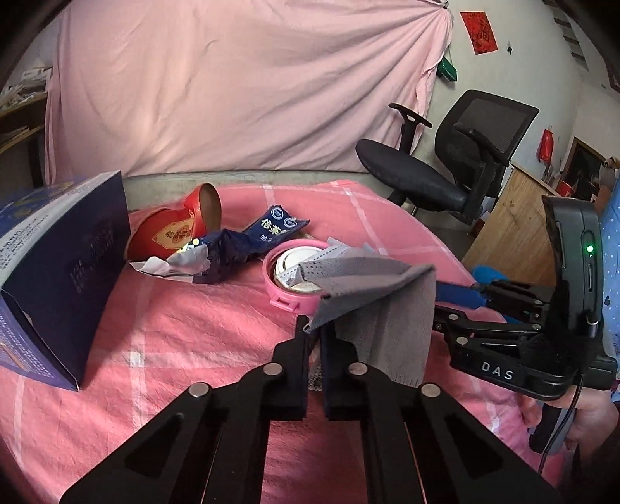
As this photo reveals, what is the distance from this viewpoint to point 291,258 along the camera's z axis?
159mm

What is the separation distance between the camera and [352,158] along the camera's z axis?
108.8 centimetres

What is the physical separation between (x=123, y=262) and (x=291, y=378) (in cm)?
16.0

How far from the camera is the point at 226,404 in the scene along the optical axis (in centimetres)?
6.4

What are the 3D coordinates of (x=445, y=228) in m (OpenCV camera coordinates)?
(1.038, -0.253, 1.627)

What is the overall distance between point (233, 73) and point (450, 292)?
1.029 m

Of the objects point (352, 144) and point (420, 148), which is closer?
point (352, 144)

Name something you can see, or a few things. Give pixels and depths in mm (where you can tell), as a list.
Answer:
- pink round lid (285, 299): 144 mm
- grey cloth (372, 295)

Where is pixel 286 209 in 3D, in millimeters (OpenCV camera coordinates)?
(-25, -53, 238)

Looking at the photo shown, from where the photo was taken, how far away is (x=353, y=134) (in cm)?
100.4

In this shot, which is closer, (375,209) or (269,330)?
(269,330)

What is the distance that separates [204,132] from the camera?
0.823 m

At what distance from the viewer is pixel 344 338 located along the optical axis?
0.106 m

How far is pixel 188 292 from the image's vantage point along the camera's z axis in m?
0.137

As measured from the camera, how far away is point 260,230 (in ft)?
0.623

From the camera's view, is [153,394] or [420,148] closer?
[153,394]

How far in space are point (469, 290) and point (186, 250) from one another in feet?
0.667

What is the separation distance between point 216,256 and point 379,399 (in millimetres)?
111
